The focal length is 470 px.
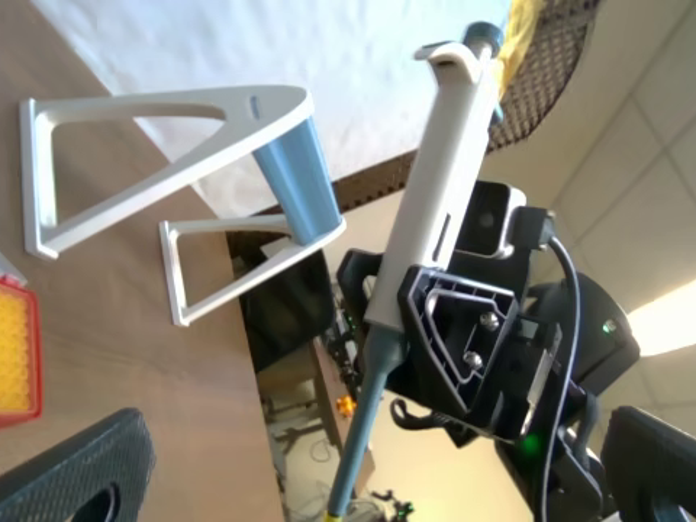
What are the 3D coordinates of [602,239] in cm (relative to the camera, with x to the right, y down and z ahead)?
(173.2, -14.3, 312.2)

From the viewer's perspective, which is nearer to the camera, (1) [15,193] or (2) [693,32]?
(1) [15,193]

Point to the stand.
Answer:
(189, 145)

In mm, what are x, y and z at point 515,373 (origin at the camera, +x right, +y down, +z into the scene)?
(74, 50, 205)

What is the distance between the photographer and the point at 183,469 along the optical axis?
569 millimetres

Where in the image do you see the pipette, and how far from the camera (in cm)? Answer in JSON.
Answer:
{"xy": [440, 173], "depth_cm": 18.9}

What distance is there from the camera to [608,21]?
192.9cm

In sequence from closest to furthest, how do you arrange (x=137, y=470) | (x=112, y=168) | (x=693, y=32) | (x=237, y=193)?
(x=137, y=470) < (x=112, y=168) < (x=237, y=193) < (x=693, y=32)

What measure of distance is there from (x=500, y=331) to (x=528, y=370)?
0.02 m

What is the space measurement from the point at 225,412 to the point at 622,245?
117.19 inches

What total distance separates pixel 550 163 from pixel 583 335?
2981 mm

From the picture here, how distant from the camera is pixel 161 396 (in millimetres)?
574

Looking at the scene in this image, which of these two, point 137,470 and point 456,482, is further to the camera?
point 456,482

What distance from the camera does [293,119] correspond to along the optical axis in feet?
1.50

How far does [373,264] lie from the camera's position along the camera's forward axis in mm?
200

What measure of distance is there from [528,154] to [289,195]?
2.52m

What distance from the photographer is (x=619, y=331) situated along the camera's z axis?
273 mm

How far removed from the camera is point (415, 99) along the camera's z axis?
0.98 metres

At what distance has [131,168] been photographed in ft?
2.26
